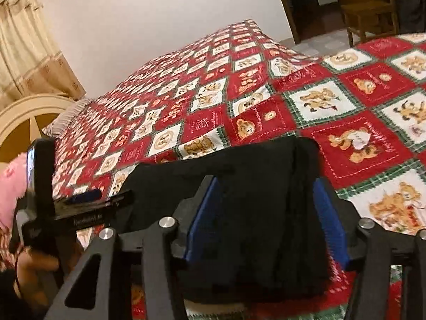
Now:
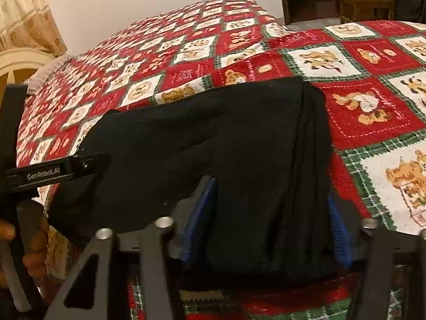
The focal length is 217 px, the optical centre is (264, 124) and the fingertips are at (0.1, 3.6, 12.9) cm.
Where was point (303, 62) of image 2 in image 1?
[303, 105]
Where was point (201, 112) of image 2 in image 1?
[216, 170]
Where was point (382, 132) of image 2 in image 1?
[370, 169]
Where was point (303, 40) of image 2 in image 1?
[303, 78]
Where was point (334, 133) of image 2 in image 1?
[327, 175]
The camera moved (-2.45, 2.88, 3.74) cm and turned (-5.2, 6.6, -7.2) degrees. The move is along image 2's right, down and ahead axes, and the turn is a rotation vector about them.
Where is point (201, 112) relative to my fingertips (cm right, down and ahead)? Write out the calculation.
Match in image 1: (216, 170)
Lens distortion: small
Corrected for the turn = (216, 170) rotated by (5.2, -6.6, 7.2) degrees = (186, 143)
Disparity in y = 143 - 112 = 31 px
Pixels from centre = 143 - 124 = 19 px
Depth = (focal length * move down - pixels from centre * move ahead) / disparity = (217 * 2.88 - 19 * 3.74) / 31 = (624.96 - 71.06) / 31 = 553.9 / 31 = 17.9 cm
Right of the camera: about -5.4 cm
Down from the camera: about -1.0 cm
Offset = (right, down, depth) - fingertips = (-5.4, -1.0, 17.9) - (0.1, 3.6, 12.9) = (-5.5, -4.6, 5.0) cm
Between the fingers? no
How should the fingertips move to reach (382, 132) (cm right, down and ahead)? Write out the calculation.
Match in image 1: (370, 169)
Lens distortion: large, but it mostly cancels out here
Corrected for the turn = (370, 169) rotated by (5.2, -6.6, 7.2) degrees = (334, 158)
Disparity in x = 334 - 382 = -48 px
Pixels from centre = 334 - 264 = 70 px
Depth = (focal length * move right - pixels from centre * move ahead) / disparity = (217 * (-2.45) - 70 * 3.74) / (-48) = (-531.65 - 261.8) / (-48) = -793.45 / (-48) = 16.5 cm
Right of the camera: about 10.0 cm
Down from the camera: about 0.7 cm
Offset = (right, down, depth) - fingertips = (10.0, 0.7, 16.5) - (0.1, 3.6, 12.9) = (9.9, -2.9, 3.6) cm
Between the fingers? no
